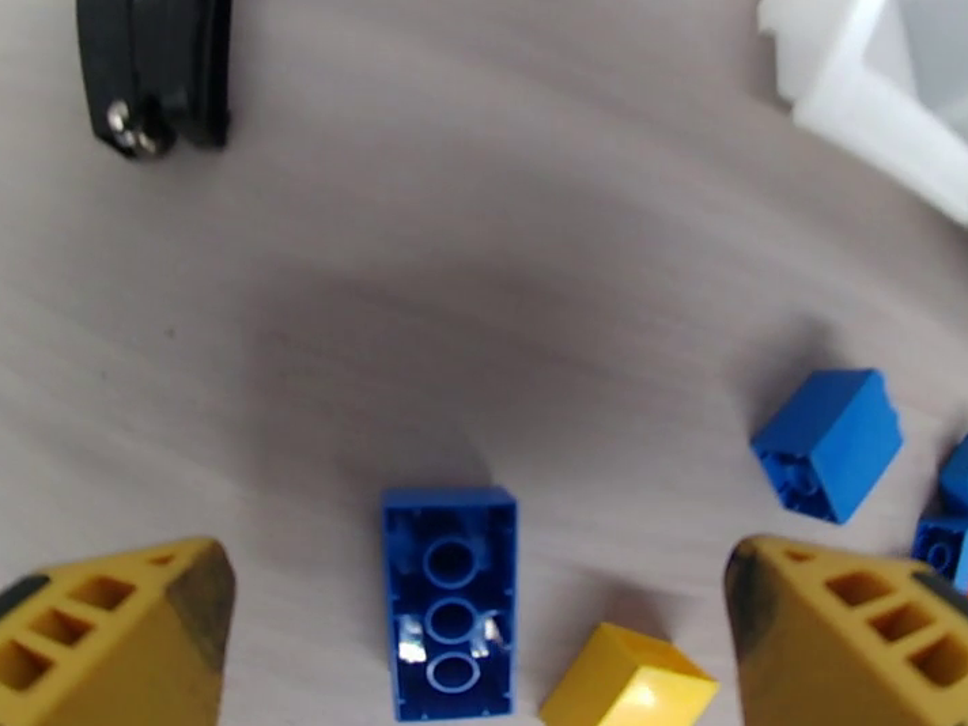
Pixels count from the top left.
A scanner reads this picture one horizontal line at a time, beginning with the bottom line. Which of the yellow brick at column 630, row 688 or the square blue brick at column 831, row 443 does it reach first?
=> the yellow brick
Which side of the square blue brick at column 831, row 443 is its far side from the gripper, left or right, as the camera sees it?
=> right
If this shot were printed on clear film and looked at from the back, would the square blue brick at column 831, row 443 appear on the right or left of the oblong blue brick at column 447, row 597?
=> left
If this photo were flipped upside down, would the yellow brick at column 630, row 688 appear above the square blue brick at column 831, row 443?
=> yes
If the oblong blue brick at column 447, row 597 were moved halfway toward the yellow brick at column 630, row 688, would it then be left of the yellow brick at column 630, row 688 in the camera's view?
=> yes
